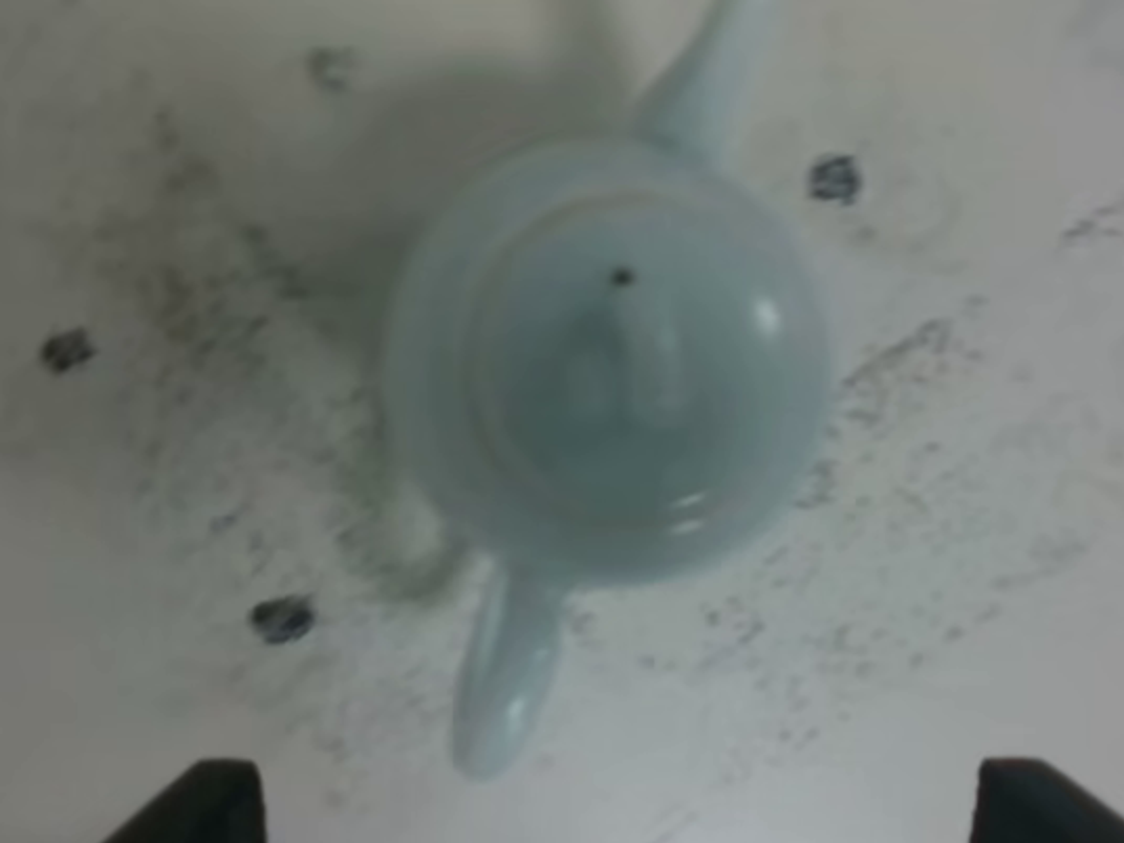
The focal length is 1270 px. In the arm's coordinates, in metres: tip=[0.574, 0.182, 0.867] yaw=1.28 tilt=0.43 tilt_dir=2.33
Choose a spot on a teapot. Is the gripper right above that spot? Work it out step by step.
Teapot: at (613, 368)
Going straight down, the gripper lands at: (470, 622)
Error right in the image ≈ 0.012 m
Error up in the image ≈ 0.046 m
Image right, in the arm's axes = (cos(yaw), sin(yaw)) = (cos(1.28), sin(1.28)) = (0.287, 0.958)
Image up, in the arm's axes = (-sin(yaw), cos(yaw)) = (-0.958, 0.287)
Move = error right × image right + error up × image up = 0.012 × (0.287, 0.958) + 0.046 × (-0.958, 0.287) = (-0.041, 0.025) m
Goal = tip + move = (0.574, 0.182) + (-0.041, 0.025) = (0.533, 0.207) m
Distance to move = √((-0.041)² + 0.025²) = 0.048 m
Lined up (within 0.02 m)? 0.048 ≥ 0.02, so no
